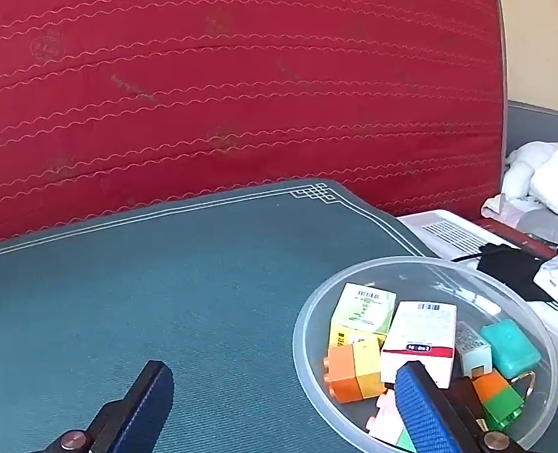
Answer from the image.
Farther one, the spot at (185, 78) or the spot at (518, 27)? spot at (518, 27)
Is it the spot at (238, 280) or the spot at (24, 77) that's closer to the camera? spot at (238, 280)
Depth check: which is nearer the camera, the spot at (93, 195) or the spot at (238, 294)? spot at (238, 294)
Depth to the spot at (119, 268), please. I need it in centimeters. Leave out the unit. 41.8
